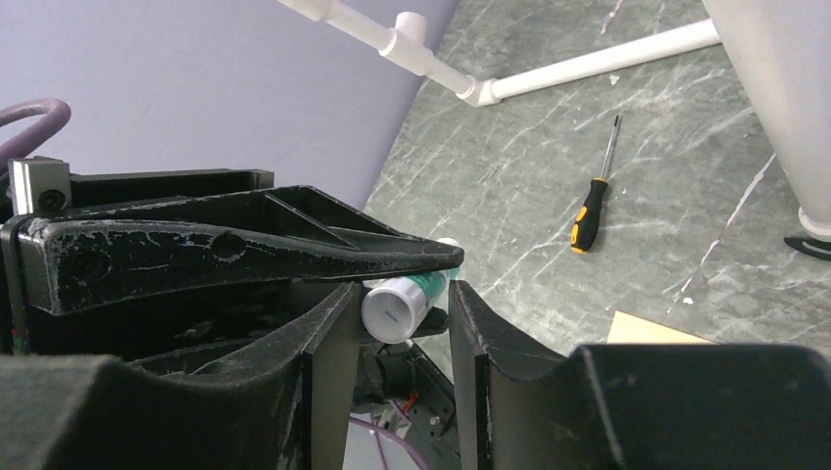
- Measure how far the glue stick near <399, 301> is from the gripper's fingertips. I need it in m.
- 0.011 m
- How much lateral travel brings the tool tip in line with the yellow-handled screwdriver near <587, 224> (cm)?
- 18.3 cm to the right
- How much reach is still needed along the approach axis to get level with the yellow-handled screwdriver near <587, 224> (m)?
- 0.223 m
